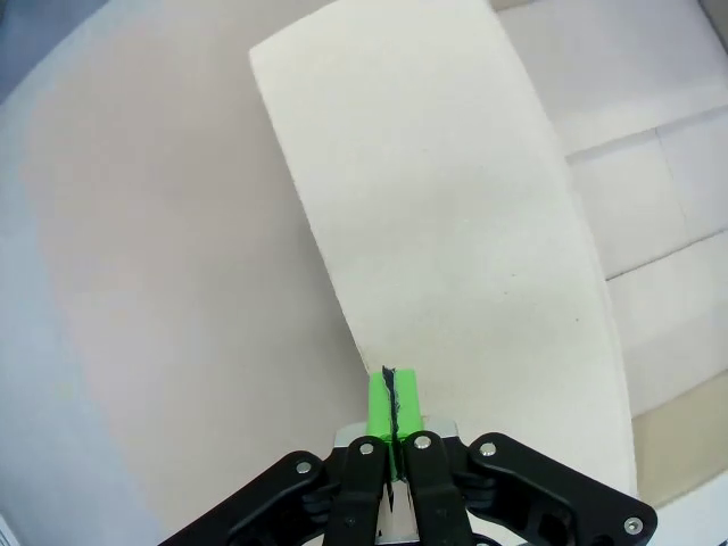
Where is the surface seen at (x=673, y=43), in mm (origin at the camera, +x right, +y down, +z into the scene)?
(262, -196, 230)

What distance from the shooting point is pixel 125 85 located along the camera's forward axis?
0.32 meters

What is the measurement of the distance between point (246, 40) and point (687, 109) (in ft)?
1.22

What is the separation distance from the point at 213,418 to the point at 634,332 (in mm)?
370

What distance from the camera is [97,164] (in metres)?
0.34

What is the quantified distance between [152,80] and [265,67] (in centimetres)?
19.2

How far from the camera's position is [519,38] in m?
0.26

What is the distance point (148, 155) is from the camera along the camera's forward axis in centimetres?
32.7

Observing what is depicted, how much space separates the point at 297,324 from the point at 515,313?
18.0 centimetres

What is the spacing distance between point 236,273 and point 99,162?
19.3cm

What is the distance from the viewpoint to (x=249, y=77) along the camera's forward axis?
0.30 m

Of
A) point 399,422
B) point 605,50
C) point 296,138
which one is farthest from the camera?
point 605,50

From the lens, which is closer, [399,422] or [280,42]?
[399,422]

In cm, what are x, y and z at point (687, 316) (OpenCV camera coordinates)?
(26.7, 3.2, 26.0)

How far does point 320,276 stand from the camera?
0.31 metres

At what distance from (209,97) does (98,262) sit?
0.649 ft

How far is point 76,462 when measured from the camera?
414 millimetres

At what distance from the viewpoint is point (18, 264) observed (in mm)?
386

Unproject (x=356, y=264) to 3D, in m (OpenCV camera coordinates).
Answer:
(-0.002, -0.006, 0.206)

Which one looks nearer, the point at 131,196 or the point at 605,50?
the point at 605,50

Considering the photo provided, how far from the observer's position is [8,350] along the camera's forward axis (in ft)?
1.36

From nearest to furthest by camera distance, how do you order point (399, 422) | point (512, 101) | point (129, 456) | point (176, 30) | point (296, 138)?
point (399, 422)
point (512, 101)
point (296, 138)
point (176, 30)
point (129, 456)

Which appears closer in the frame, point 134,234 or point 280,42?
point 280,42
